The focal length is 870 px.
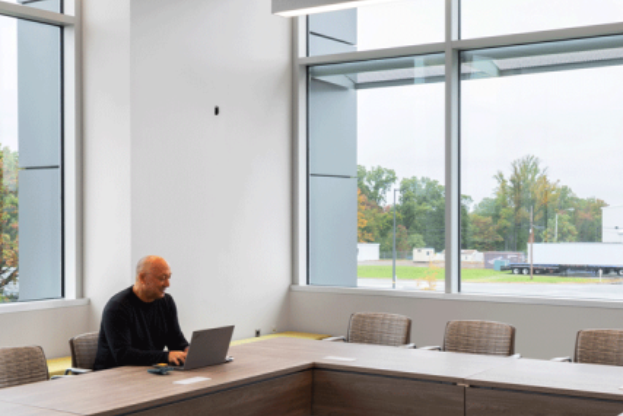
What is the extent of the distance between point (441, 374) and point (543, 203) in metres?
3.49

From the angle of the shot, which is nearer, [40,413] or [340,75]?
[40,413]

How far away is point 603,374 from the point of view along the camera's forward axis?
15.1 feet

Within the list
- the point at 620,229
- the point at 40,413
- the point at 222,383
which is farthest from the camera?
the point at 620,229

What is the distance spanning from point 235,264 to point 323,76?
221 centimetres

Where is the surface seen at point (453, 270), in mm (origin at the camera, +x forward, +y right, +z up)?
(8145, 1342, -594)

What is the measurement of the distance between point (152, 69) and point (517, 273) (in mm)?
3671

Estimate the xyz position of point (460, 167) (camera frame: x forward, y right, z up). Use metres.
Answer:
(8.16, 1.41, 0.39)

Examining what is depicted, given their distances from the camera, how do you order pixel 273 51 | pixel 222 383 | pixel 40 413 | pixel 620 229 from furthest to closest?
pixel 273 51
pixel 620 229
pixel 222 383
pixel 40 413

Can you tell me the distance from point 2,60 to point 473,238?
4377 millimetres

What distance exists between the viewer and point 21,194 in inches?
282

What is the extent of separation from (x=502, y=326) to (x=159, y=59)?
146 inches

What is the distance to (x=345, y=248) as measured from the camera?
8.87m

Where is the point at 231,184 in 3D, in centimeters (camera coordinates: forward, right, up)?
(818, -75, 22)

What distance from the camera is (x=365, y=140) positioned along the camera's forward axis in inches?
348

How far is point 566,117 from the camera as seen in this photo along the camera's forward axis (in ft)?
24.9

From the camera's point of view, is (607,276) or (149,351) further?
(607,276)

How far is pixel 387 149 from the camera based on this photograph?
868 cm

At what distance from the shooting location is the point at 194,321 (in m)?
7.77

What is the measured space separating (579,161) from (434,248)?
161cm

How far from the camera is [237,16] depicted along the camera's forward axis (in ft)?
27.1

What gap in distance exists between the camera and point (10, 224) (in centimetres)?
703

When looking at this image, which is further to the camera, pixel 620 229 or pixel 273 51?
pixel 273 51
